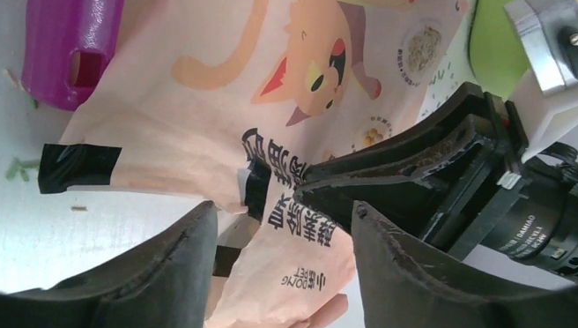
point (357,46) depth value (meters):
0.263
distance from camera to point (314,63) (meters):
0.234
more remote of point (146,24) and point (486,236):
point (486,236)
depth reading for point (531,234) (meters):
0.200
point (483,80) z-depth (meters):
0.507
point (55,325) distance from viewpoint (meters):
0.048
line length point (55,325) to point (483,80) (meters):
0.559
